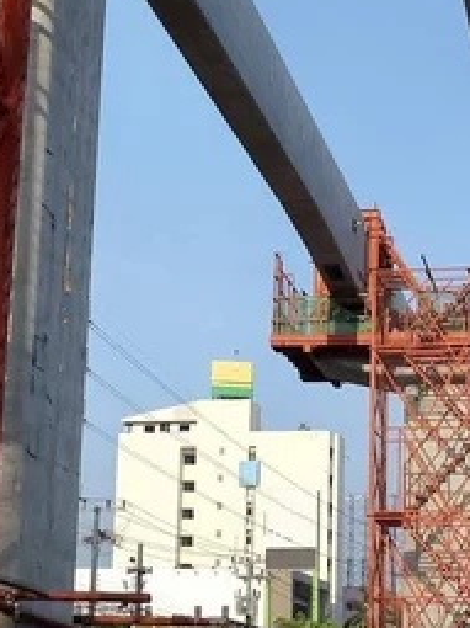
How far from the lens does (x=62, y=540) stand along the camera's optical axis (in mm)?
8635

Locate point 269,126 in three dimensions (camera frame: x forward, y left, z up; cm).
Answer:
(2102, -47, 255)

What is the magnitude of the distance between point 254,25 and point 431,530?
13882 mm

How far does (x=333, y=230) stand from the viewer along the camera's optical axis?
89.8 ft

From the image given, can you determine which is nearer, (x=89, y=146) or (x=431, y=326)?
(x=89, y=146)

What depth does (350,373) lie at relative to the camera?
33.8 metres

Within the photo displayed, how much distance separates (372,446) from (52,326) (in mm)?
22751

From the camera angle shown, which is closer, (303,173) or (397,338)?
(303,173)

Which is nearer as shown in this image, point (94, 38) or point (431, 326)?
point (94, 38)

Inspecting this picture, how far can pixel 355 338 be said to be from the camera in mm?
32258

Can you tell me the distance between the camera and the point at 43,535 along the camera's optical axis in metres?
8.24

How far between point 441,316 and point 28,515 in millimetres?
23903

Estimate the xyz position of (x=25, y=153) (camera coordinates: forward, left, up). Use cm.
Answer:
(816, 111, 85)

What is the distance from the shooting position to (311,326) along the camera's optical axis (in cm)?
3263

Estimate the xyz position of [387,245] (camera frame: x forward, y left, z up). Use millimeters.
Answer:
(31405, -3090, 1402)

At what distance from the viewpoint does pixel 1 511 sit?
25.6 ft

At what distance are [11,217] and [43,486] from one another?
5.60 ft

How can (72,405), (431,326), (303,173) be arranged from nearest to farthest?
(72,405) → (303,173) → (431,326)

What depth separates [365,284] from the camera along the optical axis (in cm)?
3164

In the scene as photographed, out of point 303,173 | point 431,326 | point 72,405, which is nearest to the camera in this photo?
point 72,405

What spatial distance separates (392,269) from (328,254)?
2.70 meters

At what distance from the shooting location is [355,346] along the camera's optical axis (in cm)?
3227

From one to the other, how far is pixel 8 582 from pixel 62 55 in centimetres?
304
